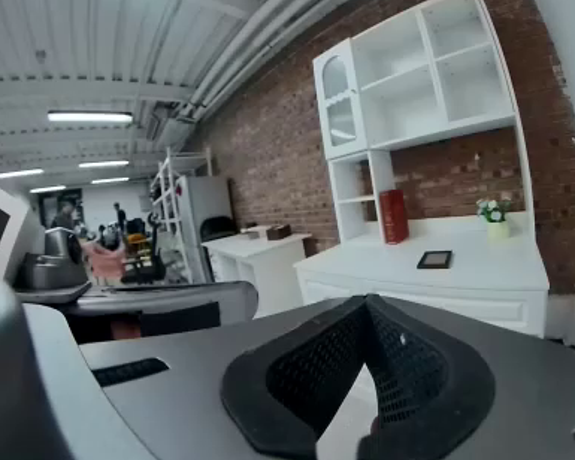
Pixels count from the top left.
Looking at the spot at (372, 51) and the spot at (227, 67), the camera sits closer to the spot at (372, 51).
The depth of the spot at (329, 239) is 181 cm.
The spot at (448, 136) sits 83 cm from the camera.
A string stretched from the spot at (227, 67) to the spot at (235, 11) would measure 71 cm.
